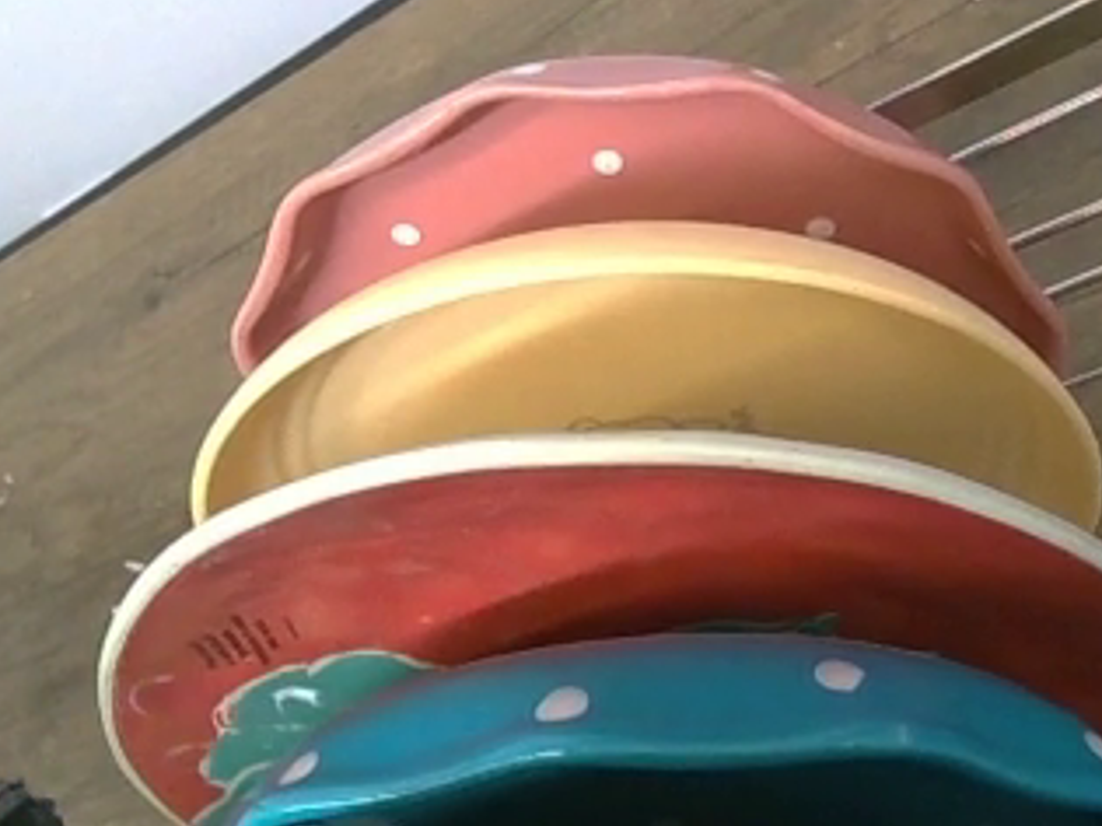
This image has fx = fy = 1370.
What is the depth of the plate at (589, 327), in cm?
25.8
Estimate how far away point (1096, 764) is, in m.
0.217
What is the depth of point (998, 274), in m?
0.287
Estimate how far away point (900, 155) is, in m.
0.270
